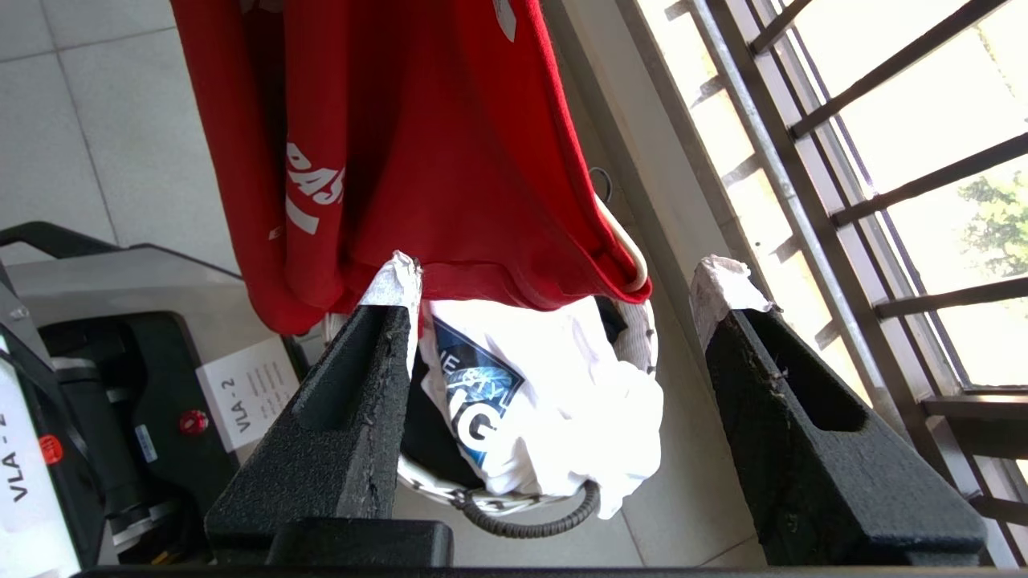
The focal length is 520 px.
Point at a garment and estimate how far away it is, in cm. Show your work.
Position in the image: (551, 408)
Edge pixels: (440, 411), (661, 407)
Apparent size = sqrt((661 - 440)**2 + (411 - 407)**2) = 221 px
Real size ~ 23.5 cm
Distance from the camera = focal length * real size / apparent size = 520 * 23.5 / 221 = 55.3 cm
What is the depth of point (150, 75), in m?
0.907
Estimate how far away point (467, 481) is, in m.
0.548
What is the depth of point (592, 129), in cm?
102.5
